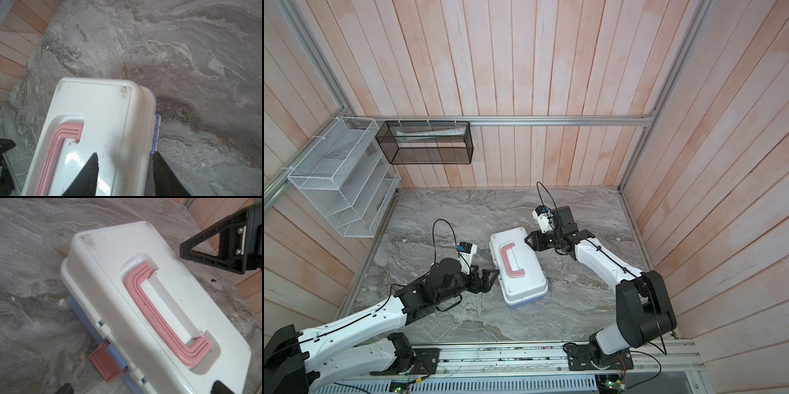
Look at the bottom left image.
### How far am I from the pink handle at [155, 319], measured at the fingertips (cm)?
Close to 7.4 cm.

